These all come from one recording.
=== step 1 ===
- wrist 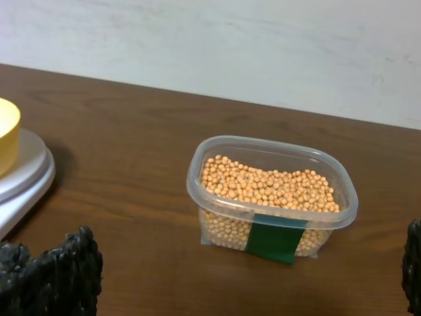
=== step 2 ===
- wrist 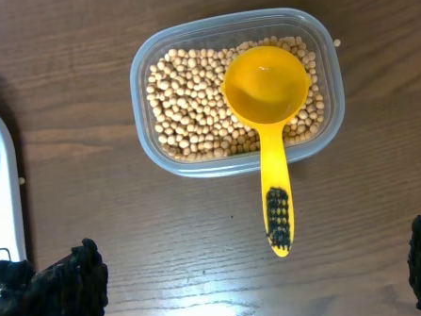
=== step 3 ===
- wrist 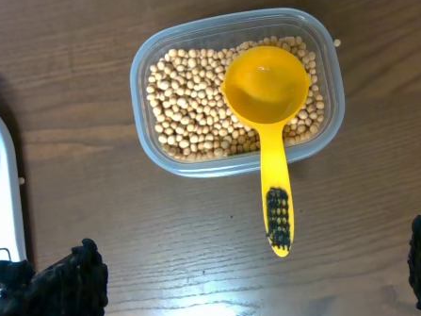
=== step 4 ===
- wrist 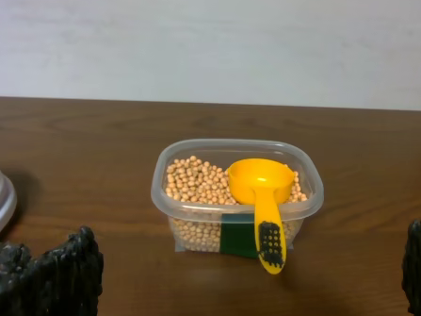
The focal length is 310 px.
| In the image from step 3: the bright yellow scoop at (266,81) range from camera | 24.8 centimeters |
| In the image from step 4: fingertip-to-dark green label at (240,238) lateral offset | 0.5 centimeters left |
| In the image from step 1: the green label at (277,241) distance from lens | 27.8 centimeters |
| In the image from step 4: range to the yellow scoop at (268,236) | 22.2 centimeters |
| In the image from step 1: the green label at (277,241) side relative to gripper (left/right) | right |
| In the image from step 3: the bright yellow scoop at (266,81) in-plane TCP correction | 1.6 centimeters right, 1.9 centimeters up |
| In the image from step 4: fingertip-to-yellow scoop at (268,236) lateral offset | 1.6 centimeters right |
